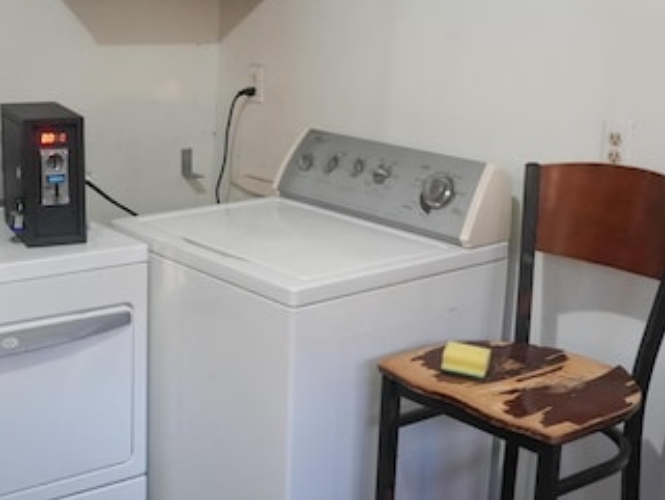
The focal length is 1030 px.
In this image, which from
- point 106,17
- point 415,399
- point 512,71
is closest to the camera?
point 415,399

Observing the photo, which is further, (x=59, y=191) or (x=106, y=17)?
(x=106, y=17)

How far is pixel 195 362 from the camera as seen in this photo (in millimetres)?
2156

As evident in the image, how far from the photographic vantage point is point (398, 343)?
2112mm

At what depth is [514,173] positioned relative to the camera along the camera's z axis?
7.54 ft

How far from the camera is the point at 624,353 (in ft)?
7.08

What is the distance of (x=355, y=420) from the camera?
2064 millimetres

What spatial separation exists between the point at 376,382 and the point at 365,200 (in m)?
0.52

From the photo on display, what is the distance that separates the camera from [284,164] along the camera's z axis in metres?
2.64

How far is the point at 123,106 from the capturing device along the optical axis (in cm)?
284

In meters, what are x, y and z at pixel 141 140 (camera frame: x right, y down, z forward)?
(-0.54, -0.31, 2.90)

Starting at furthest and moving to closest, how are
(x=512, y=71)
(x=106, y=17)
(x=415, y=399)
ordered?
(x=106, y=17), (x=512, y=71), (x=415, y=399)

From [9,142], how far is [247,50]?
962mm

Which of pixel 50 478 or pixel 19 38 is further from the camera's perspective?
pixel 19 38

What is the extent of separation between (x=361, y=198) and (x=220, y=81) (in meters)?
0.80

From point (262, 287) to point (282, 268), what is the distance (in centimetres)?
8

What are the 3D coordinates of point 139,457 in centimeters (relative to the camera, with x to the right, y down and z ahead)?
(-43, 46, 227)

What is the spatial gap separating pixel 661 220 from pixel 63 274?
1.15 metres

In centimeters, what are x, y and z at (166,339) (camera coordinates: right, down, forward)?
(-36, 19, 222)

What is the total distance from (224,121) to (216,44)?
225mm

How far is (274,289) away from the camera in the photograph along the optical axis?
192 centimetres

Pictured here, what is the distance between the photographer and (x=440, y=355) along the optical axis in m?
1.98

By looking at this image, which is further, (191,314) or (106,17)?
(106,17)
